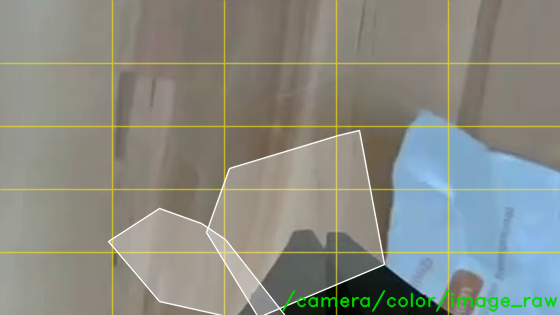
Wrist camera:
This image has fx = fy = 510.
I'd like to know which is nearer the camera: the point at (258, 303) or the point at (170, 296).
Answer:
point at (258, 303)
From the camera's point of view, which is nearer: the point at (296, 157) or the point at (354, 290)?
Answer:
point at (354, 290)
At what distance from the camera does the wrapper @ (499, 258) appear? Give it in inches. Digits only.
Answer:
6.1
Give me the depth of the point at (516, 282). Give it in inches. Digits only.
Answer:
6.1
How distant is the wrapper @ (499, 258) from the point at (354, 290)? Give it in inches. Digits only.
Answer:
3.8
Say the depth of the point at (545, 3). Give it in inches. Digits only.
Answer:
6.0
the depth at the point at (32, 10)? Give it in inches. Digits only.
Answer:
6.3
